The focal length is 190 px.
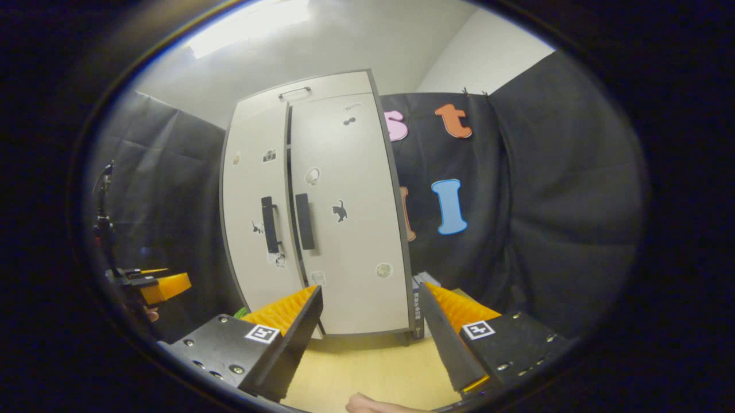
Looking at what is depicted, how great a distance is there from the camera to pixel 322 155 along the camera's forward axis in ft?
1.549

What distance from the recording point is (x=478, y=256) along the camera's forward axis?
3.059ft

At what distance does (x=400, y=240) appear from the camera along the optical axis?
46.2 centimetres

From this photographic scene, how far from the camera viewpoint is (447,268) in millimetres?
958

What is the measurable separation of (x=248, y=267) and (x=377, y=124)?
613 mm

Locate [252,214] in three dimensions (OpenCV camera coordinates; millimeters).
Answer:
(-330, 13, 449)

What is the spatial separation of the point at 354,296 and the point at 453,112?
1232mm

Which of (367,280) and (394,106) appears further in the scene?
(394,106)

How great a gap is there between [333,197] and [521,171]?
1058mm

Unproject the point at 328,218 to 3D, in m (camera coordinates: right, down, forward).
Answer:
(-0.102, 0.022, 0.463)

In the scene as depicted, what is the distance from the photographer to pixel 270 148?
45.7 cm

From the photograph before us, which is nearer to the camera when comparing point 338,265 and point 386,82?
point 338,265

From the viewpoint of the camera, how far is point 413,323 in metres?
0.448

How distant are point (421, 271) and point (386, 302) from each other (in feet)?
1.937

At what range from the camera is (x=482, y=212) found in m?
0.902

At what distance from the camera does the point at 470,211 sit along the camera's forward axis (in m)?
0.924

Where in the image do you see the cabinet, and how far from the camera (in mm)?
(315, 213), 464 mm

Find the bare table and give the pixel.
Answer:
(367, 367)

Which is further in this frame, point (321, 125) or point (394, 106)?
point (394, 106)
